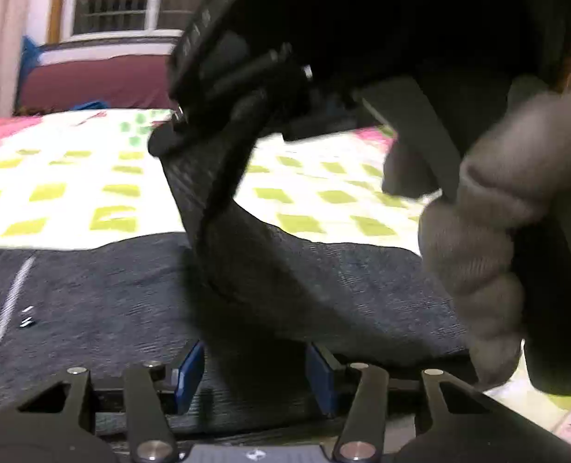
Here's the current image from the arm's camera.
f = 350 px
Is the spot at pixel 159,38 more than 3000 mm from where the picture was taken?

no

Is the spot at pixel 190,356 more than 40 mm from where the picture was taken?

yes

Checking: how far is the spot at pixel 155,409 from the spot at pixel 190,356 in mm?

42 mm

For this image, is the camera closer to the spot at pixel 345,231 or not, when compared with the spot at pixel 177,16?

yes

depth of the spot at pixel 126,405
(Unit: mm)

69 mm

